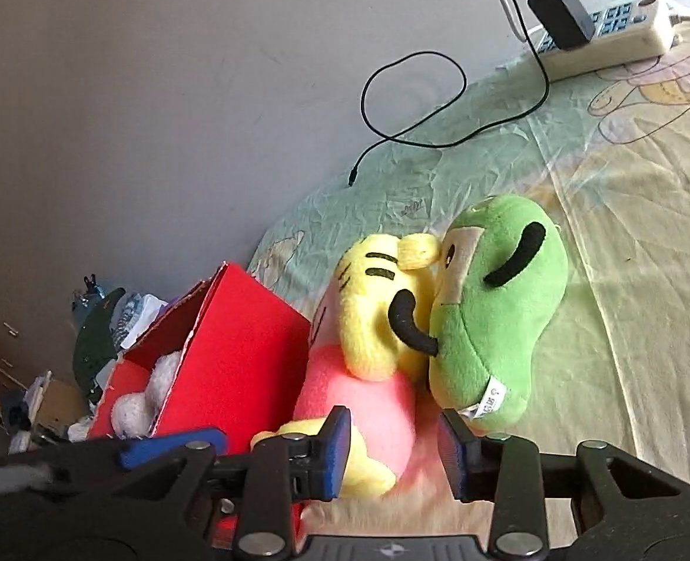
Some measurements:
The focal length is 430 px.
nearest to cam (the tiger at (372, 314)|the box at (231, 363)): the tiger
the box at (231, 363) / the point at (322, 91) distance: 46.9 cm
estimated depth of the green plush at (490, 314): 20.4 cm
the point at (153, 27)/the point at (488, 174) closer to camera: the point at (488, 174)
